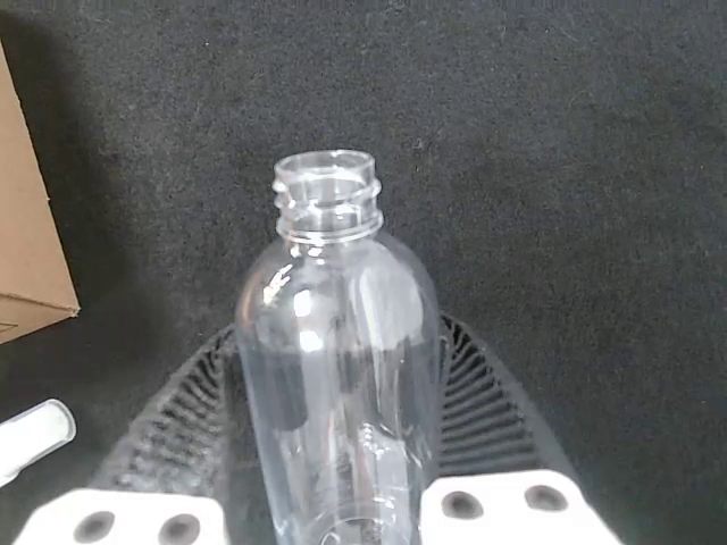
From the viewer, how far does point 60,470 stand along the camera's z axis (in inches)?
7.70

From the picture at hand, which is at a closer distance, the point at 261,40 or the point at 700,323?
the point at 700,323

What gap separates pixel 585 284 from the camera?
0.20 m

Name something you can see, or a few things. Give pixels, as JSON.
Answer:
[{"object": "upright bottle", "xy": [335, 374]}]

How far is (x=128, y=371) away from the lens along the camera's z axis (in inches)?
7.95

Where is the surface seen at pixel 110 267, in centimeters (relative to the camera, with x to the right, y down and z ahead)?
(-10.0, 0.1, 21.0)

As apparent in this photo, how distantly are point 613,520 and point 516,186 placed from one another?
130 mm

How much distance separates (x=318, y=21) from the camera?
0.23 meters

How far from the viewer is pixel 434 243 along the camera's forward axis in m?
0.21

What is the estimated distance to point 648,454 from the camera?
191 millimetres

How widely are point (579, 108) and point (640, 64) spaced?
34 millimetres

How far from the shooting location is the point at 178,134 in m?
0.22

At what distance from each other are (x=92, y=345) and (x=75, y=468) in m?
0.05

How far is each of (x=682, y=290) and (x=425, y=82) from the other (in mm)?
133

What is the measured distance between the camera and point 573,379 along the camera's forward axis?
0.646 ft

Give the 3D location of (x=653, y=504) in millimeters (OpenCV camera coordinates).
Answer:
(108, 87, 188)
